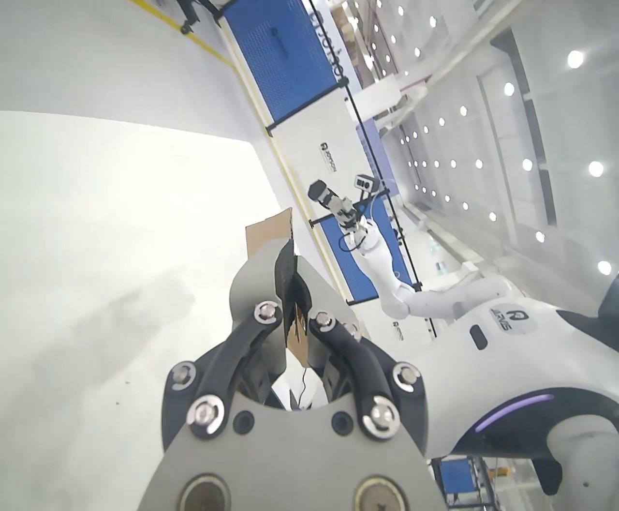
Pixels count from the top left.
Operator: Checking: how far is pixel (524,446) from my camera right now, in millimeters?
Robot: 339 mm
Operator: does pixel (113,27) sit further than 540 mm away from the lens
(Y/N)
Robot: Y
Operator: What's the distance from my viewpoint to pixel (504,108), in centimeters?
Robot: 406.4 cm
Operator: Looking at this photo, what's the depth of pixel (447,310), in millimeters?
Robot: 669 mm
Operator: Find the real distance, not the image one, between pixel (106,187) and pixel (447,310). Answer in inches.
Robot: 33.0 in
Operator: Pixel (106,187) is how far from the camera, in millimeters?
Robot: 313 mm
